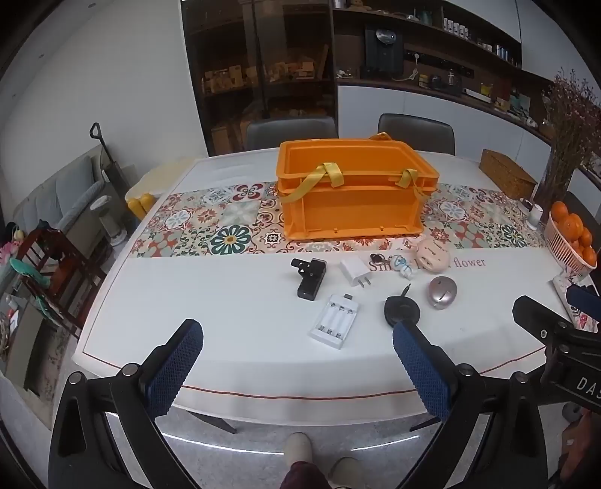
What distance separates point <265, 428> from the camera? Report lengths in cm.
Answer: 76.5 centimeters.
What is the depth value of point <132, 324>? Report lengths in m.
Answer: I'd say 0.336 meters.
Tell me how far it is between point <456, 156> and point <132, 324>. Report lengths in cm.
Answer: They're about 126.5 centimeters apart.
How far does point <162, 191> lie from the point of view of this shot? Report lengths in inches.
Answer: It's roughly 49.1 inches from the lens.
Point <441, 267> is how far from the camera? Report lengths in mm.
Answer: Depth: 351 millimeters.
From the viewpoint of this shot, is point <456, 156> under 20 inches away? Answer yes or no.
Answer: No
